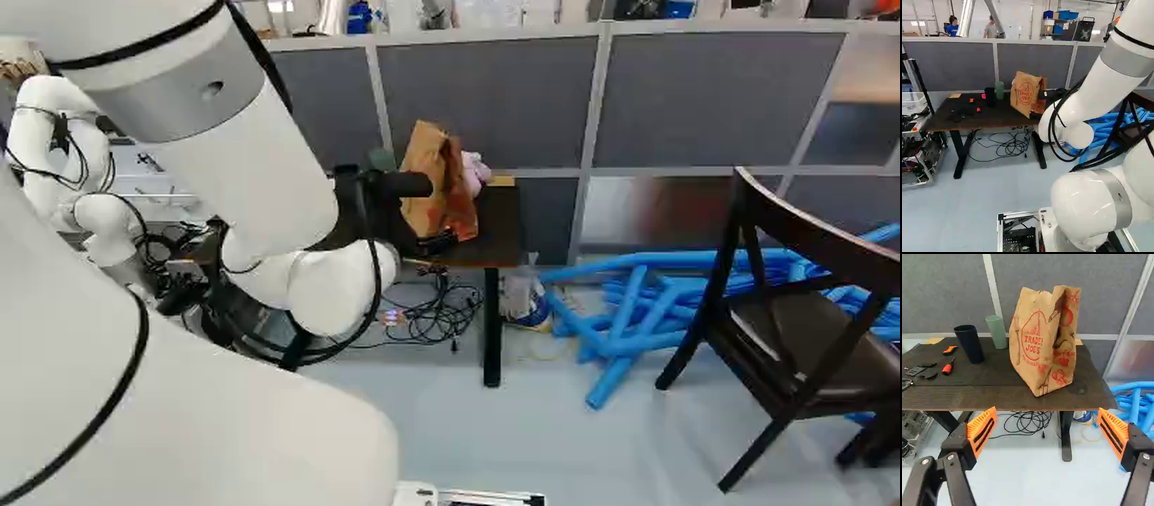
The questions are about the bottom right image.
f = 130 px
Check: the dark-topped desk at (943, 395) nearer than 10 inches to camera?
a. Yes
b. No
b.
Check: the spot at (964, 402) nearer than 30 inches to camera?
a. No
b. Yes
b.
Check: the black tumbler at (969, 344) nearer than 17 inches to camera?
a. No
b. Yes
a.
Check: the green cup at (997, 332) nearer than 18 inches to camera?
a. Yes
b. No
b.
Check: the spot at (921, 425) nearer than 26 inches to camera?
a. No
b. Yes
a.
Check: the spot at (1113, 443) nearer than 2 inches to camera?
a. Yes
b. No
b.
